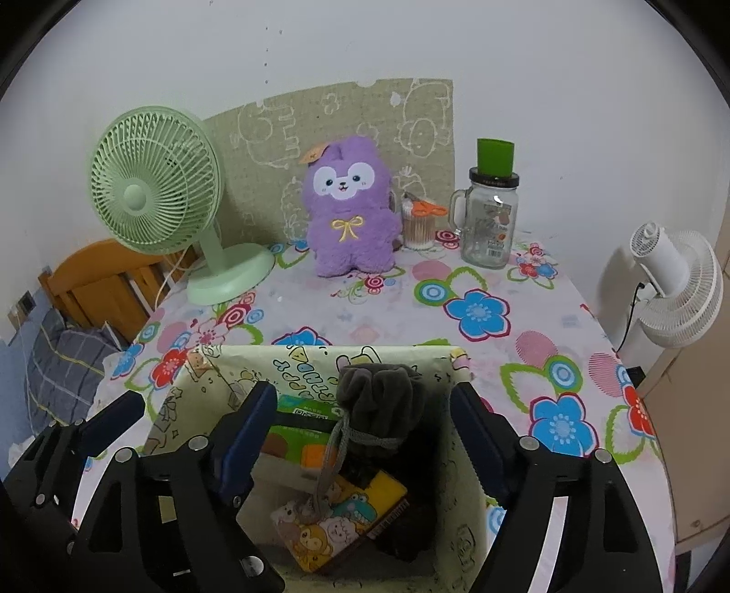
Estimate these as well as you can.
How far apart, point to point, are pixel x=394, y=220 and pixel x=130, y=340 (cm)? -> 95.2 cm
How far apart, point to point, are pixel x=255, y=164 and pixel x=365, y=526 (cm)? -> 53.0 cm
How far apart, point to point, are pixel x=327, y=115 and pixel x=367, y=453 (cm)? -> 46.7 cm
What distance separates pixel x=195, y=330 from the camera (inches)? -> 14.1 in
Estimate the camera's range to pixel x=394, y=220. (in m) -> 0.392 m
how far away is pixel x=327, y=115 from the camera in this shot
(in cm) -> 37.5 cm
